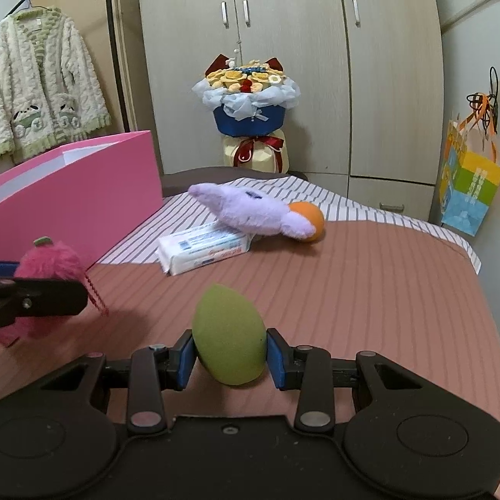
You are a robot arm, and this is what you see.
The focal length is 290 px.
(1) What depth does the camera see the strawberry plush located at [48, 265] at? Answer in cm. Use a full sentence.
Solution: From where the picture was taken, the strawberry plush located at [48, 265] is about 12.5 centimetres away.
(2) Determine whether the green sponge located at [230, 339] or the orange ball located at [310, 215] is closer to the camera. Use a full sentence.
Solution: Measured from the camera, the closer of the green sponge located at [230, 339] and the orange ball located at [310, 215] is the green sponge.
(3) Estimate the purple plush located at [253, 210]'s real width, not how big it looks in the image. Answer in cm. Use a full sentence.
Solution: The estimated width of the purple plush located at [253, 210] is 4.0 centimetres.
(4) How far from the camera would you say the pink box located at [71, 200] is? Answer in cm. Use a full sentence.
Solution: The pink box located at [71, 200] appears at a camera distance of 24.3 centimetres.
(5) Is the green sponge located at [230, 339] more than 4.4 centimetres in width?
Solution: no
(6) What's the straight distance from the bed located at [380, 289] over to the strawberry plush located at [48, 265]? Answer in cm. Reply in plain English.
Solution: Straight-line distance, the bed located at [380, 289] to the strawberry plush located at [48, 265]: 24.2 centimetres.
